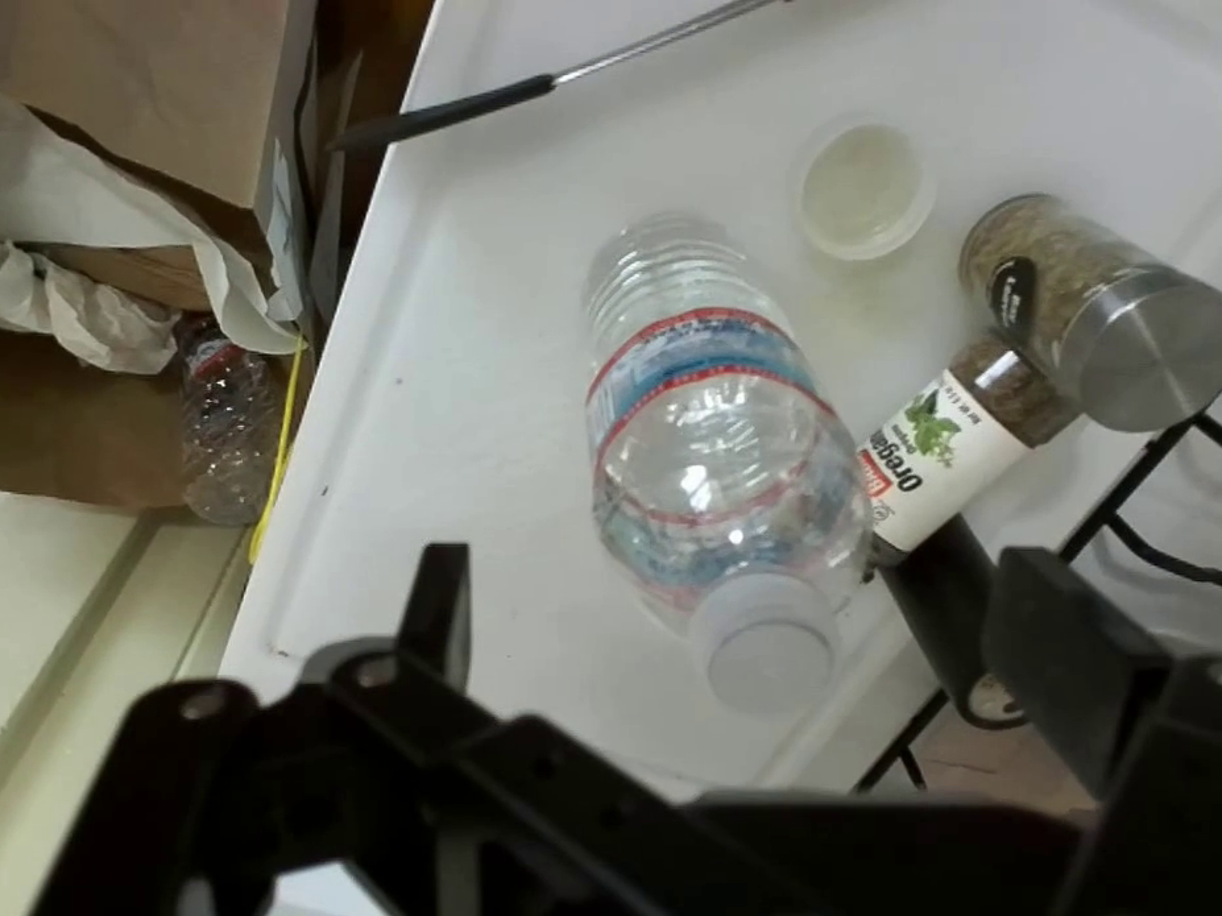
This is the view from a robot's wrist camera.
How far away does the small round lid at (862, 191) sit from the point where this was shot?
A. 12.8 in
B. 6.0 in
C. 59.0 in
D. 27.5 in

A. 12.8 in

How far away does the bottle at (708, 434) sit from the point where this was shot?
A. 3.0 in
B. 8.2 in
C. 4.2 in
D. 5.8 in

B. 8.2 in

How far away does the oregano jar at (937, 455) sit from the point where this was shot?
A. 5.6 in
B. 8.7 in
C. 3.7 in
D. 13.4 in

D. 13.4 in

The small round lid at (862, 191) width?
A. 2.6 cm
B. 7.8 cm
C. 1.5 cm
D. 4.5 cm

D. 4.5 cm

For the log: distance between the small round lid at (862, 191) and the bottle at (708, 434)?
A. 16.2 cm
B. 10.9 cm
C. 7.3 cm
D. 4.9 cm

A. 16.2 cm

